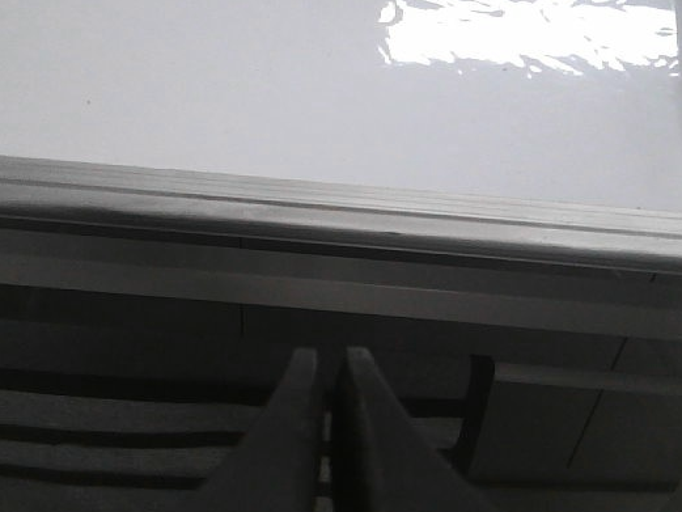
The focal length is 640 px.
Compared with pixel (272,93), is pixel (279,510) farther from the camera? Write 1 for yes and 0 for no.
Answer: 0
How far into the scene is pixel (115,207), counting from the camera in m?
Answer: 0.236 m
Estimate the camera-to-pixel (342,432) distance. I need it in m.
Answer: 0.098 m
